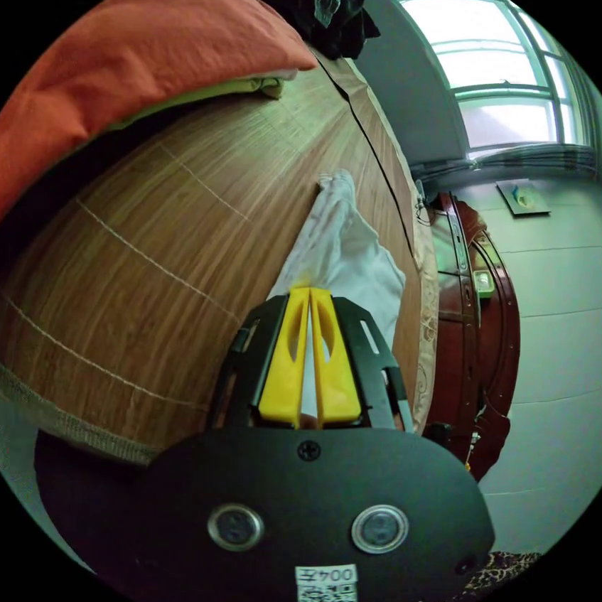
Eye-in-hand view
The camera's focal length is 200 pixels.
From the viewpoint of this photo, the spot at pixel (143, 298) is 10.8 cm away.
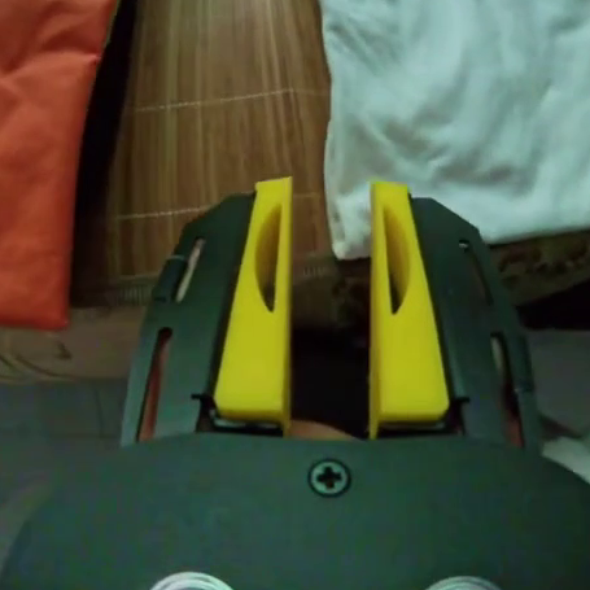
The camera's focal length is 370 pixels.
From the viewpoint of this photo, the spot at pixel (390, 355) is 7.6 cm away.
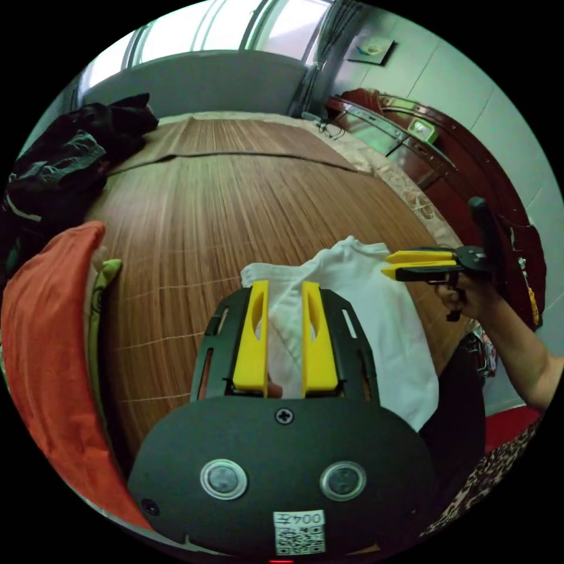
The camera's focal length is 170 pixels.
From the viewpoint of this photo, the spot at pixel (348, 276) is 30.2 cm away.
